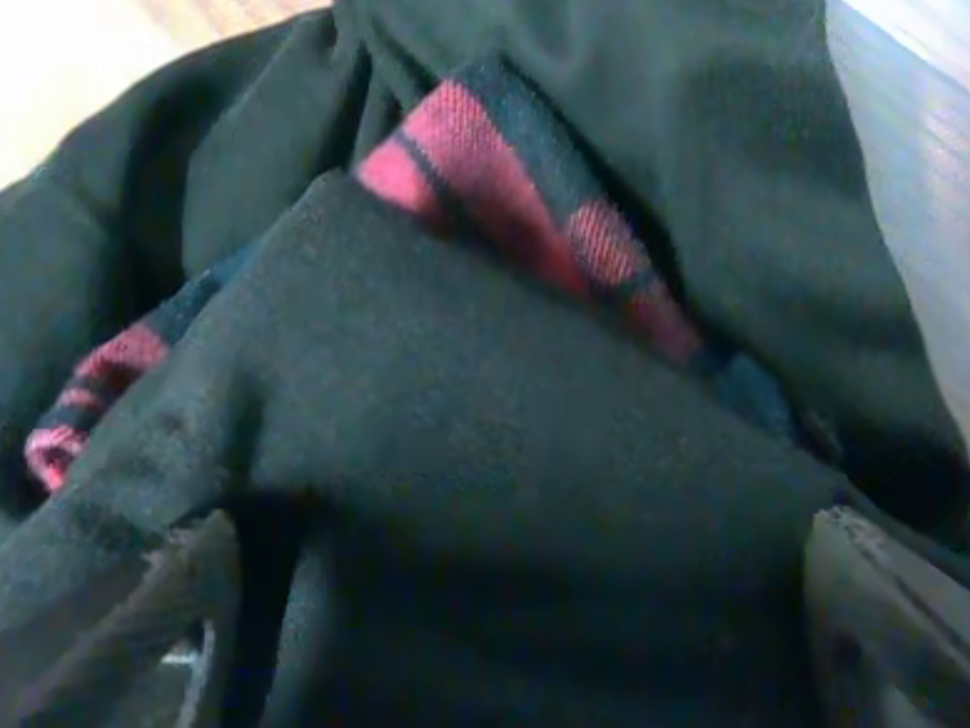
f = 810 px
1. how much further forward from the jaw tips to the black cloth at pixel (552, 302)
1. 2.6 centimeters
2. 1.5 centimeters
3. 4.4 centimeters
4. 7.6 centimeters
2
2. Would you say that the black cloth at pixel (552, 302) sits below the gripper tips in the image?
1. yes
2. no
2
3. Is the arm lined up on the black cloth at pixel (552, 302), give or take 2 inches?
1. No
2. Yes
2
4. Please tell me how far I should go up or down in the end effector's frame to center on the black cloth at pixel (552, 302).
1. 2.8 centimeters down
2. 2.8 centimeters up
2
